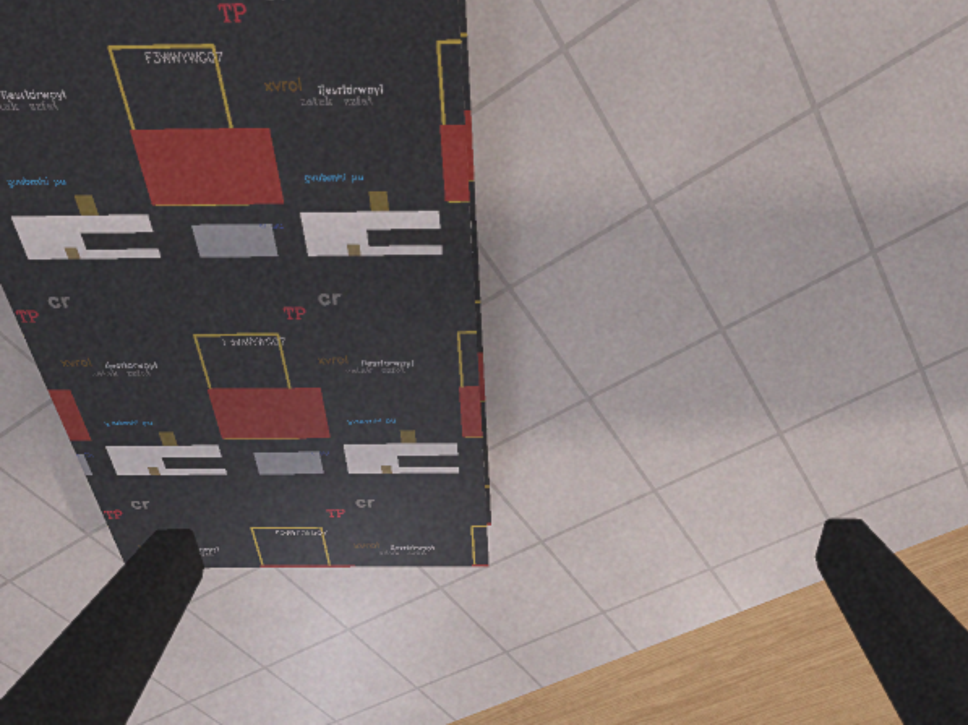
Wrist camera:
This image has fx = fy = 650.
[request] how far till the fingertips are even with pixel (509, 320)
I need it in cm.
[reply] 8.6 cm.
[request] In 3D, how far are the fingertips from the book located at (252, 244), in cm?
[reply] 9.5 cm.
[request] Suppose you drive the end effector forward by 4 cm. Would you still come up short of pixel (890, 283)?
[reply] Yes.
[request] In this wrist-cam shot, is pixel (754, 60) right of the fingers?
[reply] Yes.
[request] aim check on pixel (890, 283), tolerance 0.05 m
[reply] No.
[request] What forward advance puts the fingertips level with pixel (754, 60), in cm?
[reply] 8.3 cm.
